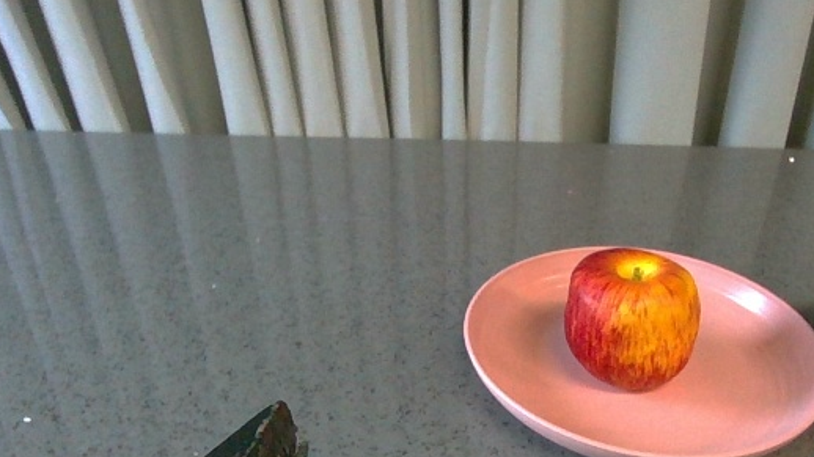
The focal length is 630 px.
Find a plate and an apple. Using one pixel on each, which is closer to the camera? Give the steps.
Plate: at (742, 388), depth ≈ 33.3 cm
Apple: at (632, 319), depth ≈ 29.5 cm
Compare the depths: 29.5 < 33.3
Answer: apple
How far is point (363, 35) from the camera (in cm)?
66.8
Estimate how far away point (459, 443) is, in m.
0.30
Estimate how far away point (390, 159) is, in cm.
66.7
